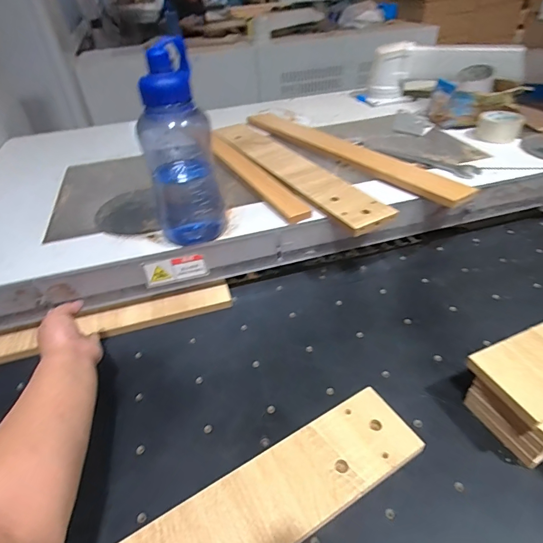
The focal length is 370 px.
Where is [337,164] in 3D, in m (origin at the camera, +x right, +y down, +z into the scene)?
(0.142, -0.229, 0.793)

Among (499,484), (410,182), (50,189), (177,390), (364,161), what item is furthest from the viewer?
(50,189)

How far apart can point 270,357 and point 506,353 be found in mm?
300

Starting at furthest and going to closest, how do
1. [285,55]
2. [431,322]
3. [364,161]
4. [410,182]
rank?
1. [285,55]
2. [364,161]
3. [410,182]
4. [431,322]

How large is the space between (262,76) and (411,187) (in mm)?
1889

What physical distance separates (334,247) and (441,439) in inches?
13.59

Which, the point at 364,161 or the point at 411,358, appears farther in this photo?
the point at 364,161

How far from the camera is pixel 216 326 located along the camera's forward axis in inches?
23.66

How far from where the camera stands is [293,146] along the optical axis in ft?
2.786

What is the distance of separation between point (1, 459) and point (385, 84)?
1176 millimetres

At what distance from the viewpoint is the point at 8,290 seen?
1.766ft

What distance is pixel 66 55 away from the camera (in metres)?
1.739

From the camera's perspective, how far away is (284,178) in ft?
2.373

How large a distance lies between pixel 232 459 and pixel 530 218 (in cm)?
76.1

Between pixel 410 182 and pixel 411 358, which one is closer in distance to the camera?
pixel 411 358

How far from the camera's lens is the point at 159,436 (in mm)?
461

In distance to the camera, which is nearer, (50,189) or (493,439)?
(493,439)

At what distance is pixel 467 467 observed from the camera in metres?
0.410

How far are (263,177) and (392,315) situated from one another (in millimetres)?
359

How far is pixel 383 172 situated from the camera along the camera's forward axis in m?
0.748

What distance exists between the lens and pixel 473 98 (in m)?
0.852

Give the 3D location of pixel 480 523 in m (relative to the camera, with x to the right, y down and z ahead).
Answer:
(0.208, 0.251, 0.369)

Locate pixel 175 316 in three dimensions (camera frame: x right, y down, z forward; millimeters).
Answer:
(-160, 75, 616)
